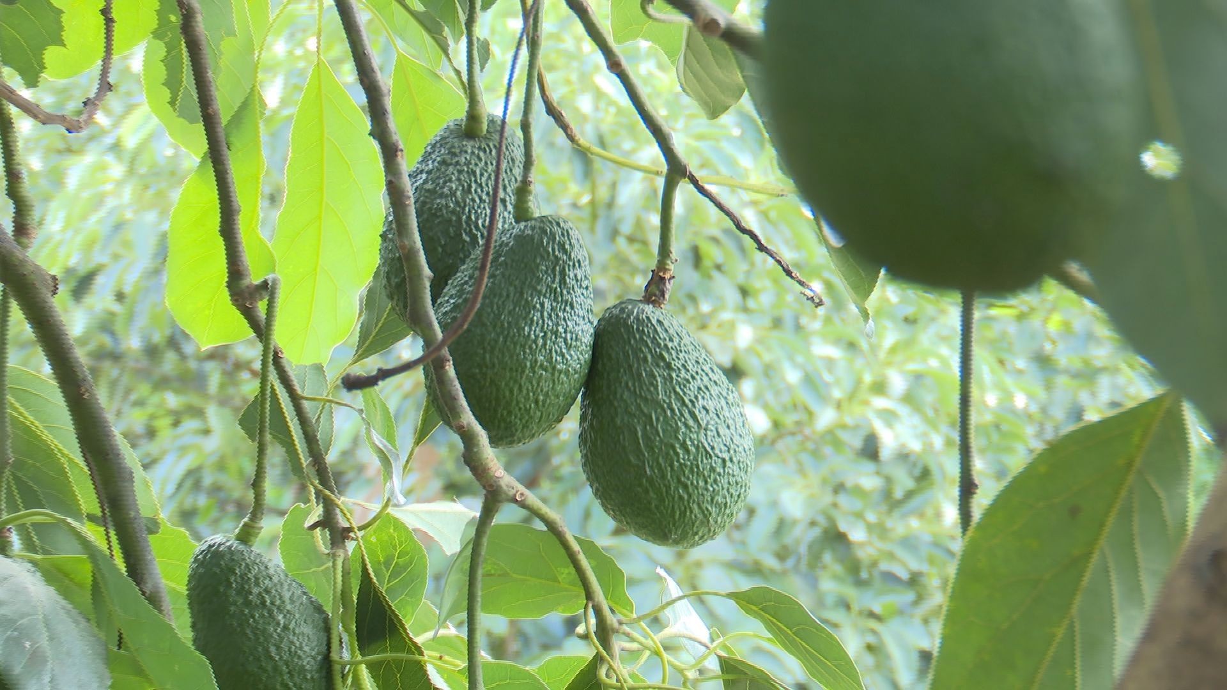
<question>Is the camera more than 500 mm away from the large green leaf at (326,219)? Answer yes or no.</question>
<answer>yes</answer>
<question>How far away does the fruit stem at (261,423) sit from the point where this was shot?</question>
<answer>599 mm</answer>
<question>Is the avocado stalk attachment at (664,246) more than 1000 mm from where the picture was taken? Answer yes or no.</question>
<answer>no</answer>
